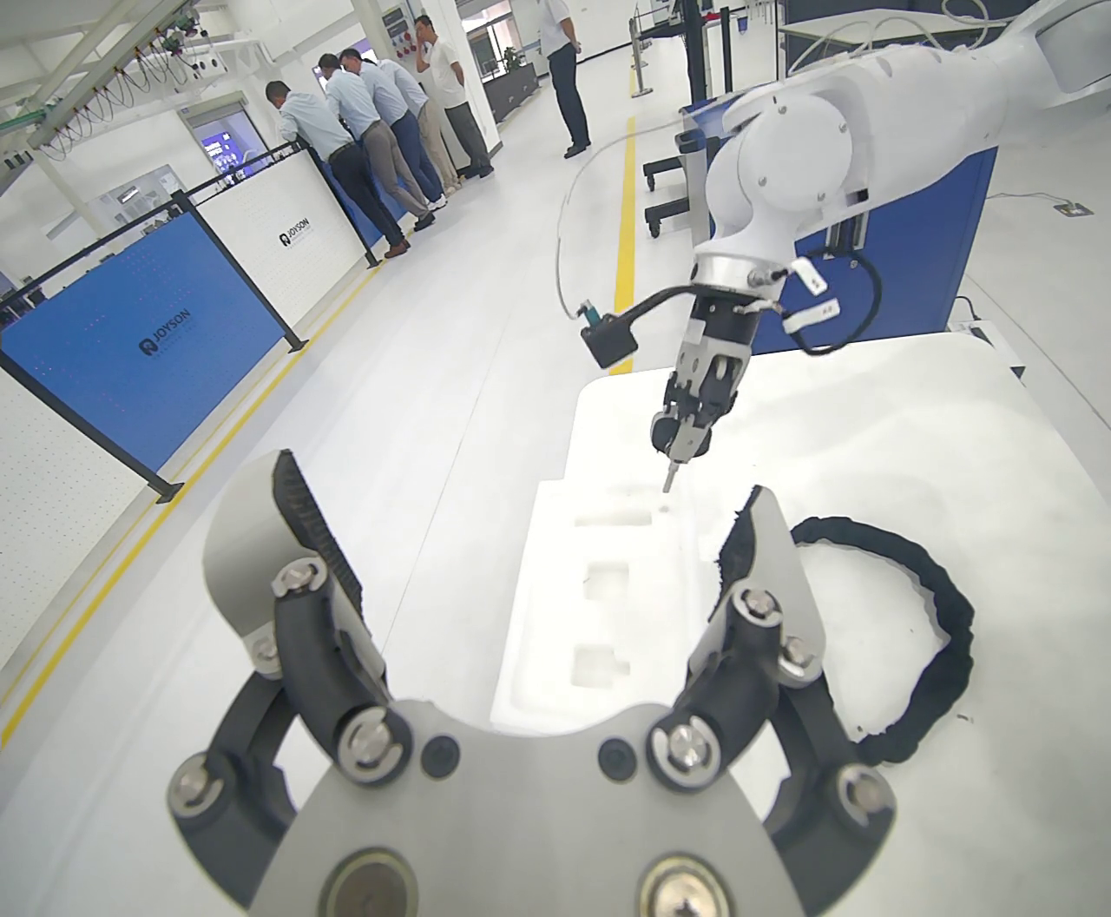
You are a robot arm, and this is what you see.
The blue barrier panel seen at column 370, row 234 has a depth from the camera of 155.4 in.
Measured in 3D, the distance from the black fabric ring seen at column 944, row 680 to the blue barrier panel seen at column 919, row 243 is 45.6 in.
